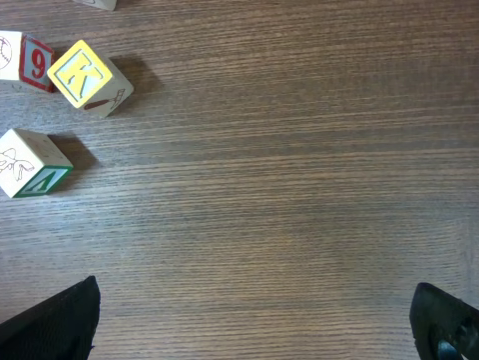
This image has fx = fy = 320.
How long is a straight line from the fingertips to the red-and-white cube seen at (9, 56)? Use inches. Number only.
8.1
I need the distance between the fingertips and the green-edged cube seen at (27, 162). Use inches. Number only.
6.7
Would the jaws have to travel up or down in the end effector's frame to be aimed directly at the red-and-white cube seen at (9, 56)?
up
